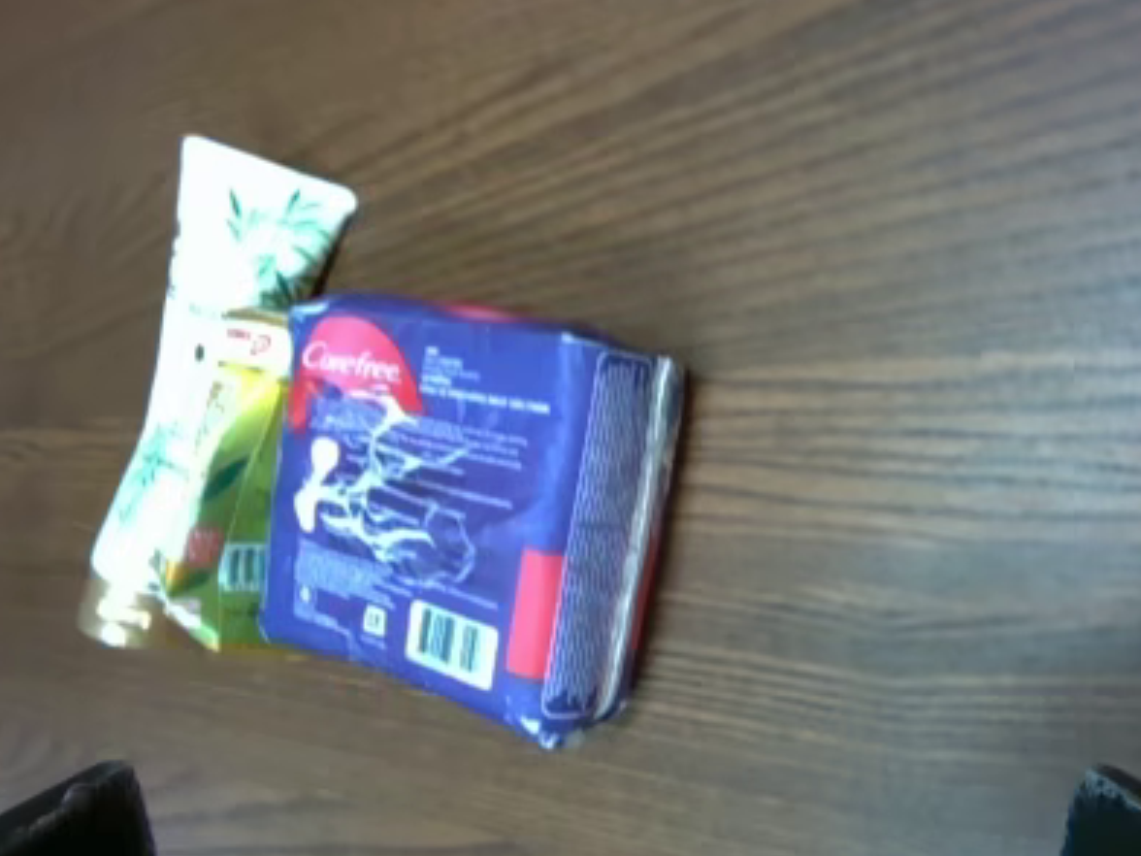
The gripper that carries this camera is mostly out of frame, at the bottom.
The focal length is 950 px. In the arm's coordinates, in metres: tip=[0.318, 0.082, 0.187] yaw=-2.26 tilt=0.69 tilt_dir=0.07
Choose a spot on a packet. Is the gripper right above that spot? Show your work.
Packet: at (481, 426)
Spot straight below the gripper: (945, 629)
Offset right in the image ≈ -0.122 m
Offset up in the image ≈ 0.059 m
Image right, in the arm's axes = (cos(yaw), sin(yaw)) = (cos(-2.26), sin(-2.26)) = (-0.636, -0.772)
Image up, in the arm's axes = (-sin(yaw), cos(yaw)) = (0.772, -0.636)
Move = offset right × image right + offset up × image up = -0.122 × (-0.636, -0.772) + 0.059 × (0.772, -0.636) = (0.123, 0.057) m
Goal = tip + move = (0.318, 0.082) + (0.123, 0.057) = (0.441, 0.139) m
Distance to move = √(0.123² + 0.057²) = 0.136 m
Lined up (within 0.02 m)? 0.136 ≥ 0.02, so no
